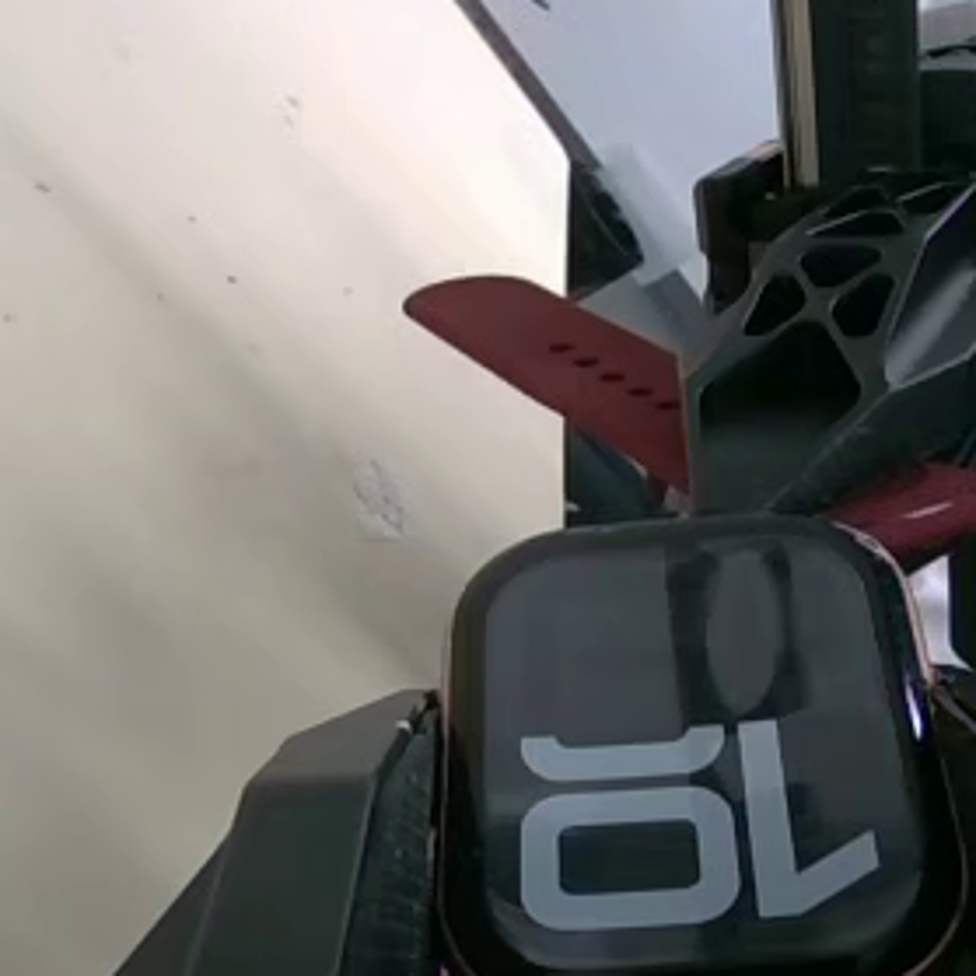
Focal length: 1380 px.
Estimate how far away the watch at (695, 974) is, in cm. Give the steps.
Actual size ≈ 2.9 cm
Edges: (456, 974), (942, 974)
Apparent size = 942 − 456 = 486 px
Distance = focal length × actual size / apparent size = 1380 × 2.9 / 486 = 8.2 cm
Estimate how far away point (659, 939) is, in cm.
8.3
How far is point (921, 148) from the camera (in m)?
0.167
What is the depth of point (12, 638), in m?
0.193
